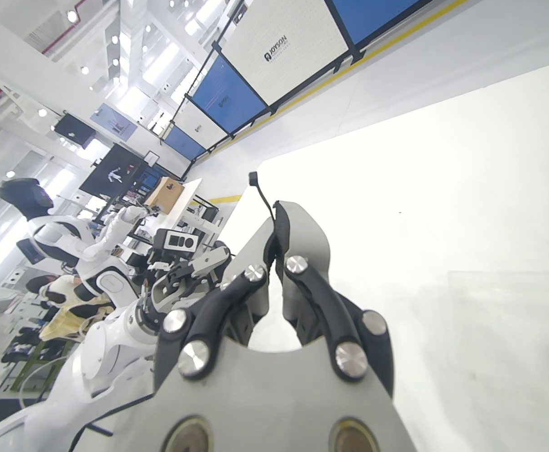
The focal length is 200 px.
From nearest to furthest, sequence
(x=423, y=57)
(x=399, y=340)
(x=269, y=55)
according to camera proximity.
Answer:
1. (x=399, y=340)
2. (x=423, y=57)
3. (x=269, y=55)

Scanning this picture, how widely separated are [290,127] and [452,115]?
210.3 cm

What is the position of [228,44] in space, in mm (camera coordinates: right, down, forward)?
(-483, -1962, 2116)

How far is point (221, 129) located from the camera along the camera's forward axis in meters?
3.52

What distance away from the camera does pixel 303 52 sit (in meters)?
1.88

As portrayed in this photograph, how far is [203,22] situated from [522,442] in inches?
248.33

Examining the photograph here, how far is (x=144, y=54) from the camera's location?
438.5cm

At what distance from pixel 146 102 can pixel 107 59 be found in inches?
35.26

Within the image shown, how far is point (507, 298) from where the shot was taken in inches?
6.96

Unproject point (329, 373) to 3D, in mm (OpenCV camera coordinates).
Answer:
(15, 40, 56)

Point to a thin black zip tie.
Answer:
[260, 192]

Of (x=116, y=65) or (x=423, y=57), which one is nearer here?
(x=423, y=57)

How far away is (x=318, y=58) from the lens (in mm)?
1873

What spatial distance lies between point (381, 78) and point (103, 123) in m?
4.51

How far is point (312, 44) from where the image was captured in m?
1.79

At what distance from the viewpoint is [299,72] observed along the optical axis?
2.07m

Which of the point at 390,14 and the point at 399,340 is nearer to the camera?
the point at 399,340

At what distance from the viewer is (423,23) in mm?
1352
